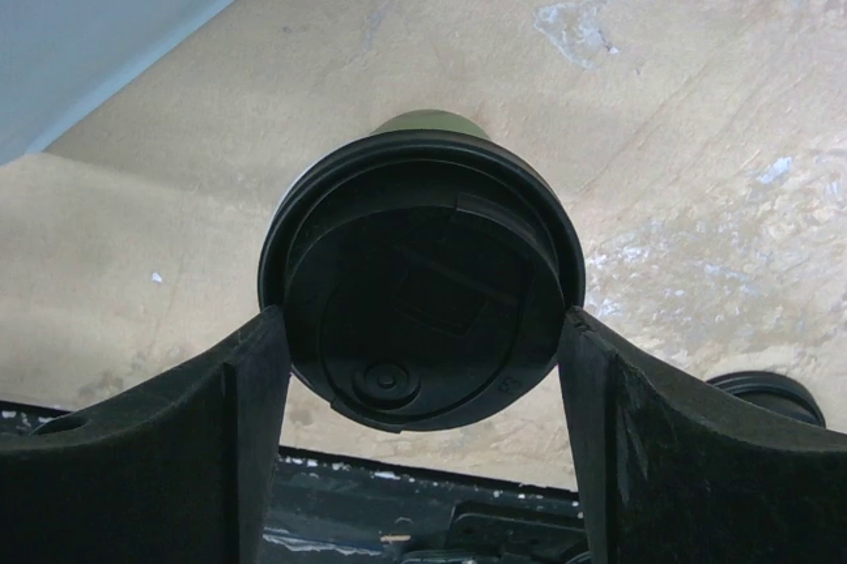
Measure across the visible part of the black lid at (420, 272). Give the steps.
Actual span ≈ 8.0 cm
Opposite edges: (355, 142), (491, 414)
Apparent span = √((491 − 355)² + (414 − 142)²) = 304 px
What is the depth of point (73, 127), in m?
0.253
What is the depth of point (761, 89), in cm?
23.9
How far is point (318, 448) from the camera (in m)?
0.327
